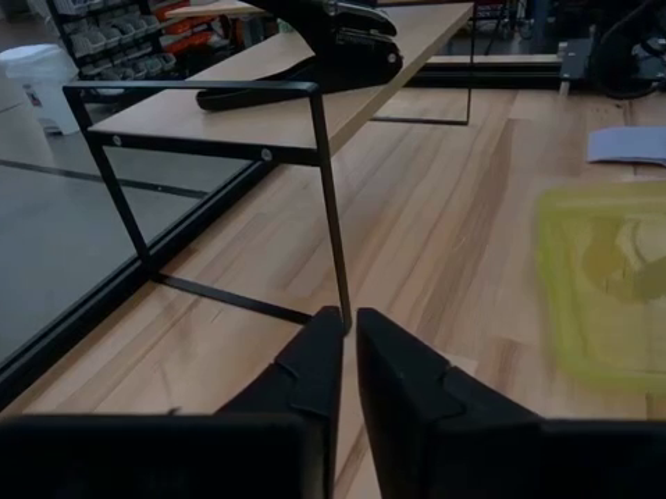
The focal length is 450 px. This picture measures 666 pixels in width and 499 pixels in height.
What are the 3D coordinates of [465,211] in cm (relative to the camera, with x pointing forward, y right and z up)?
(45.4, 13.1, 3.7)

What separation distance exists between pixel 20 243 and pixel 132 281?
1901mm

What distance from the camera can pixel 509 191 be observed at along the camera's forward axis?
1.558 feet

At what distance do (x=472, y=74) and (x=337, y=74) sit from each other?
18.39 inches

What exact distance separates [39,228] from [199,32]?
205.3 cm

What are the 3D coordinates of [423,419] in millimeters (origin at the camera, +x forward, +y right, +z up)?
(62, 12, -23)

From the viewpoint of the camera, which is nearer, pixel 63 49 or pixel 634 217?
pixel 634 217

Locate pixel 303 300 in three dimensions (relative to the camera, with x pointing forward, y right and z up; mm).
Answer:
(378, -25, -43)

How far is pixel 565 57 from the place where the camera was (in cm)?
70.1

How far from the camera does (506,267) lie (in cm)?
38.1

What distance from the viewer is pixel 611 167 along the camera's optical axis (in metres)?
0.487

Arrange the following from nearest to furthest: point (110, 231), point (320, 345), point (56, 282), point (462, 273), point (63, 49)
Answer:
point (320, 345) → point (462, 273) → point (56, 282) → point (110, 231) → point (63, 49)

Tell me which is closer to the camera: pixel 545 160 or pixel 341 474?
pixel 341 474

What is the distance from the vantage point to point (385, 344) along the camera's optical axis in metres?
0.084

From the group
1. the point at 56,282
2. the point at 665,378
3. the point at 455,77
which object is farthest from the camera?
the point at 56,282

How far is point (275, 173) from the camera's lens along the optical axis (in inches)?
22.47

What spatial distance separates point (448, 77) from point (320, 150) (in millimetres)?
568

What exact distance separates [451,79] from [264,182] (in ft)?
1.241

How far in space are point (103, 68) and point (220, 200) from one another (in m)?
3.013

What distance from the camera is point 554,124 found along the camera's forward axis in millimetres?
583

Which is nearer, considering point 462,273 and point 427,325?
point 427,325

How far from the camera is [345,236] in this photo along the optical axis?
444 millimetres

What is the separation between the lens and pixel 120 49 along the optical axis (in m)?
2.965
